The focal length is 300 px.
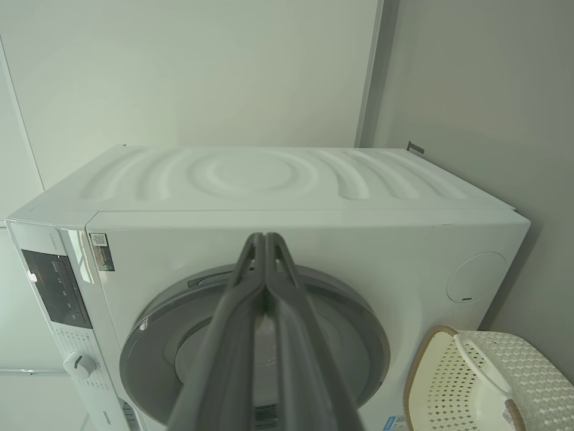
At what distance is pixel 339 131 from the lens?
107.6 cm

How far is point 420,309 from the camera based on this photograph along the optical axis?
54.2cm

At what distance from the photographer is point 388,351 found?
530 mm

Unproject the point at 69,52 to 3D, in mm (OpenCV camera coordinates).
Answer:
(-658, -495, 840)

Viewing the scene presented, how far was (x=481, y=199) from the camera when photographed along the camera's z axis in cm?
58.5

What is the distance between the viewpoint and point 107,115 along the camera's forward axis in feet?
3.04

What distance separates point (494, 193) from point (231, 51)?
2.622ft

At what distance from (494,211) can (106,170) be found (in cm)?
76.0

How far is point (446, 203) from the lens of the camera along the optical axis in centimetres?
55.7

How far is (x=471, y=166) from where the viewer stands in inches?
26.44

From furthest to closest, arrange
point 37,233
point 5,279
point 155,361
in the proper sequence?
point 5,279
point 155,361
point 37,233

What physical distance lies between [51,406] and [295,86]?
1.82 meters

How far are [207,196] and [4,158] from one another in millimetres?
945

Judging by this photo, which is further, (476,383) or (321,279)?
(476,383)

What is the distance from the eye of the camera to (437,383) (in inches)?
23.74

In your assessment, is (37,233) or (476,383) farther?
(476,383)

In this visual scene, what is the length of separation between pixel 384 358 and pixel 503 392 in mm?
173

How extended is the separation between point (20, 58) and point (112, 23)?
313mm

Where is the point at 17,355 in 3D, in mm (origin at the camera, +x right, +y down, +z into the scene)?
(-1374, 709, 1271)

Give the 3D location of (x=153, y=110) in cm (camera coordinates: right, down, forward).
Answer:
(-43.6, -34.6, 94.6)

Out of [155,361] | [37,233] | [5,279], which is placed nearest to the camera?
[37,233]

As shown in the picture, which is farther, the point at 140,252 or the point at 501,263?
the point at 501,263

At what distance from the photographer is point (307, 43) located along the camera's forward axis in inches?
37.41
